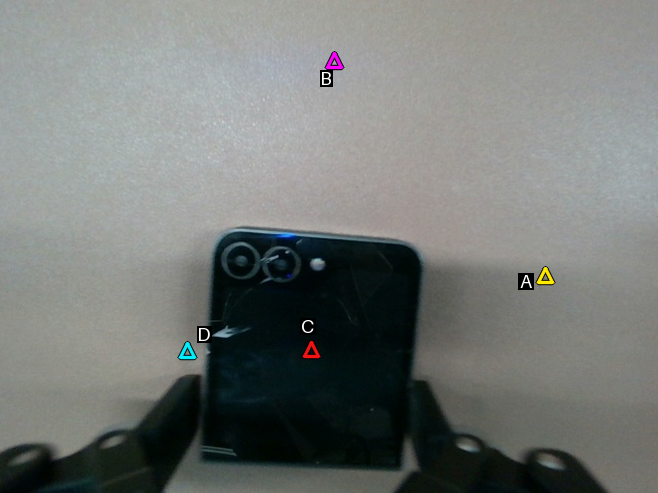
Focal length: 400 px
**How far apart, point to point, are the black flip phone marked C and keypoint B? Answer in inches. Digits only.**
4.0

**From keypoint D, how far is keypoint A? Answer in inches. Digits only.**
5.5

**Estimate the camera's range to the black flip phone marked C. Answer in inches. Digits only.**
5.3

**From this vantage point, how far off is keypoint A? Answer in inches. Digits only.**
6.0

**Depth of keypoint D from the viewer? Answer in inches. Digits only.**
5.8

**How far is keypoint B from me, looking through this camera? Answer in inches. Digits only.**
5.5

